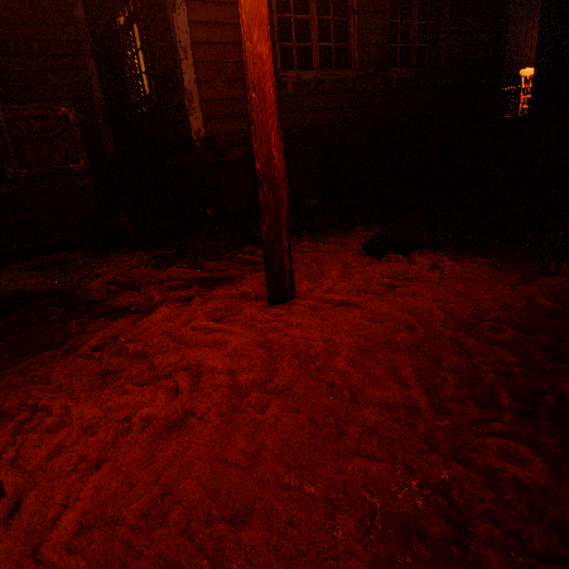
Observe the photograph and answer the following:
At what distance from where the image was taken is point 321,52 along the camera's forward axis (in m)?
19.0

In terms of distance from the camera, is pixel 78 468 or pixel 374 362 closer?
pixel 78 468

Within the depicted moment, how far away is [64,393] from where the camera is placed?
2.04 m

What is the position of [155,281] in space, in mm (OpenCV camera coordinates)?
(-1169, -19, 3618)

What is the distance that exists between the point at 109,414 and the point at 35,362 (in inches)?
34.0

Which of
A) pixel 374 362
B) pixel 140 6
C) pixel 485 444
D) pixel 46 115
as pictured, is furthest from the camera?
pixel 140 6

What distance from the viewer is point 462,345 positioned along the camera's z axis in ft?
7.03

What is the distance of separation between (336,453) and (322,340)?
0.88 metres

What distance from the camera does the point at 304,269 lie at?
355cm

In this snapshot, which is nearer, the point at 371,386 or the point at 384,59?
the point at 371,386

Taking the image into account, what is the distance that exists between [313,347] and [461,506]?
111 cm

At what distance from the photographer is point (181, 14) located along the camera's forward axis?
4690 mm

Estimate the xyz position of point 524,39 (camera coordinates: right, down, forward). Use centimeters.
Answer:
(827, -845, 1428)

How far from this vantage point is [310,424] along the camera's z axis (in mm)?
1678

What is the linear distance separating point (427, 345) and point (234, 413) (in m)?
1.11

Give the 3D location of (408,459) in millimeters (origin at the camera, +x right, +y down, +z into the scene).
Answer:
(441, 630, 1458)

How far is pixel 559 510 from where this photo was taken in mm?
1232

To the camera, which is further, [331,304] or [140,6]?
[140,6]

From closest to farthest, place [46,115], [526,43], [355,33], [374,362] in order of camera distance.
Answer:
[374,362], [46,115], [355,33], [526,43]

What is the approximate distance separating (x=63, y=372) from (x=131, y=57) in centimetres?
639

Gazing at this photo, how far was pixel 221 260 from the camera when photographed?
13.4 feet

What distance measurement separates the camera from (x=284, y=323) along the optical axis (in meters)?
2.53

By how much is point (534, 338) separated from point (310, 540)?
1.62 m
